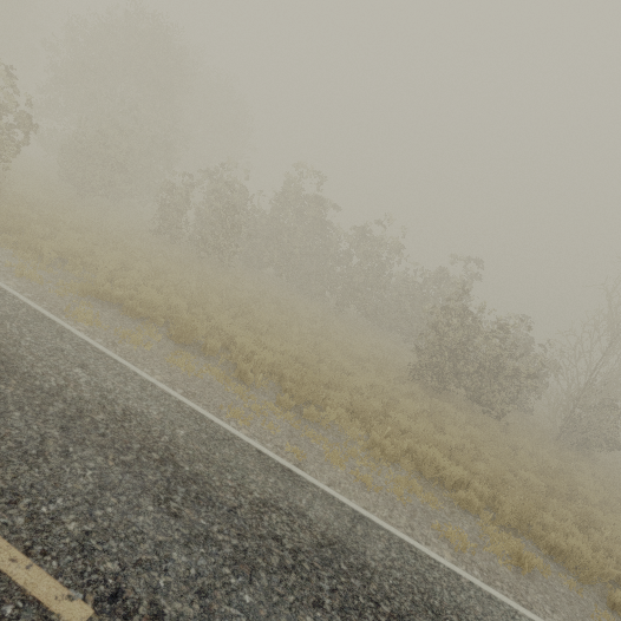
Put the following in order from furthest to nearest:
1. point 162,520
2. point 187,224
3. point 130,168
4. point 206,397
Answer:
point 130,168 → point 187,224 → point 206,397 → point 162,520

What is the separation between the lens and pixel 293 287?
1086 inches

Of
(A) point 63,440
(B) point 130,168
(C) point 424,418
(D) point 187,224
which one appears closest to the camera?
(A) point 63,440

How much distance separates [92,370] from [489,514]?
8765mm

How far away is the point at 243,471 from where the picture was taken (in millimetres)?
5695

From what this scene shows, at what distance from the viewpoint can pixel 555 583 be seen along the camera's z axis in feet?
24.4

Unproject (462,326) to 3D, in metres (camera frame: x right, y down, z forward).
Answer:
(6.50, 0.63, 16.33)

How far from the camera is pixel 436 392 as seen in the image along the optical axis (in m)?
16.4

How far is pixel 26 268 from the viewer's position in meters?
9.06

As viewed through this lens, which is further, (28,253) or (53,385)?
(28,253)

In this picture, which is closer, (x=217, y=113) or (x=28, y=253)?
(x=28, y=253)

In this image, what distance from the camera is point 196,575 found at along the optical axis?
12.6 ft

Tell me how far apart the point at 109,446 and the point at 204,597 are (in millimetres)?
2127

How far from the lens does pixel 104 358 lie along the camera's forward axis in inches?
266

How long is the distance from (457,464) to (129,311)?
9496mm

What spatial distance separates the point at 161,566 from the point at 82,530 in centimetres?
81

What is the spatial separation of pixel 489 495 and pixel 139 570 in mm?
8194

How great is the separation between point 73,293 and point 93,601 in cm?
753

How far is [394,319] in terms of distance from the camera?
24.5 meters

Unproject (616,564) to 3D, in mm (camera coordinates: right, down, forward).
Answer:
(7238, 5972, 9429)

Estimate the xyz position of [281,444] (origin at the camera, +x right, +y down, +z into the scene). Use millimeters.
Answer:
(-548, 2501, 7308)

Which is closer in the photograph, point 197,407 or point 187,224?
point 197,407

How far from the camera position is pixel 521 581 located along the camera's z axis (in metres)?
6.97
